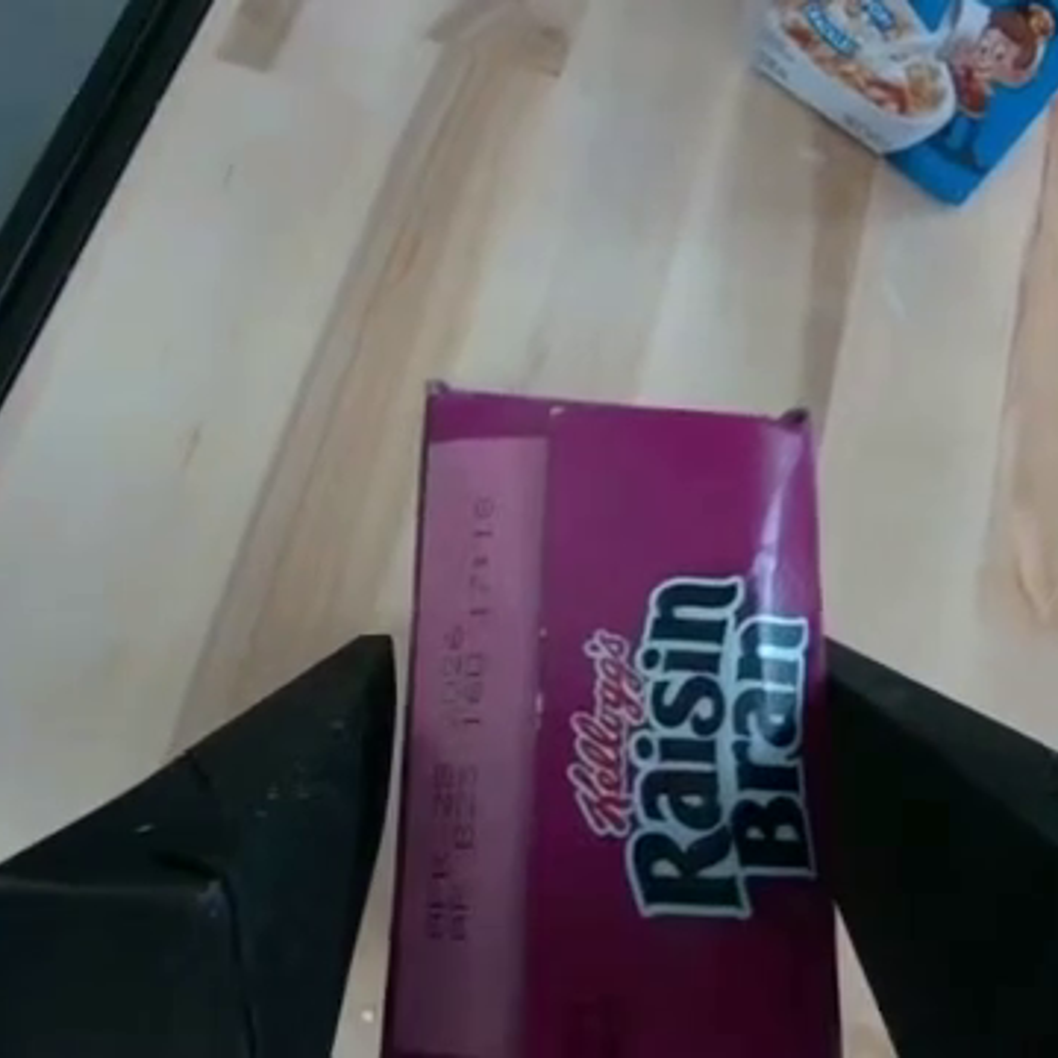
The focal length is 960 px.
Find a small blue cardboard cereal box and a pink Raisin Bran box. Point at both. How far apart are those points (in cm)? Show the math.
Small blue cardboard cereal box: at (933, 74), depth ≈ 23.0 cm
Pink Raisin Bran box: at (615, 912), depth ≈ 8.0 cm
Gap across the image ≈ 16.9 cm
Depth gap = 23.0 − 8.0 = 15.0 cm
Distance = √(gap across the image² + depth gap²) = √(16.9² + 15.0²) = 22.6 cm
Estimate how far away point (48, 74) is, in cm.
115.4
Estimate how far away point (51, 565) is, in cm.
20.9
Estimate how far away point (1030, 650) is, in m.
0.220
